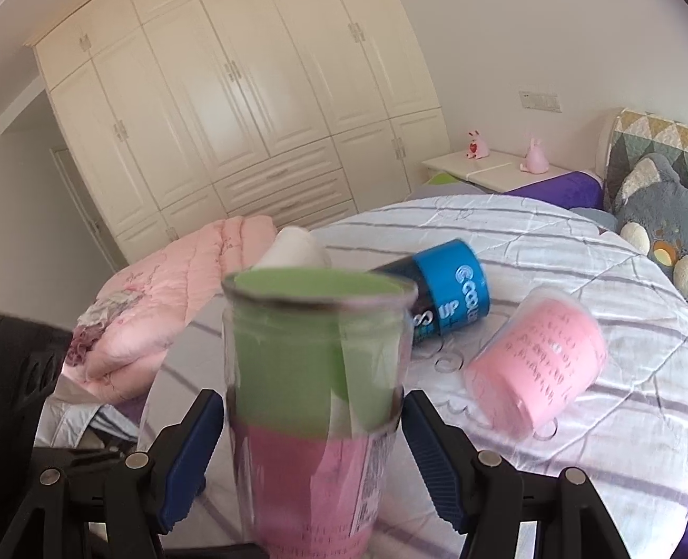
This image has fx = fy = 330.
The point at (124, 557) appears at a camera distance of 3.3 cm.
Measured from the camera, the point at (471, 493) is 6.3 cm away.
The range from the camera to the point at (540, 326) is 14.8 cm.
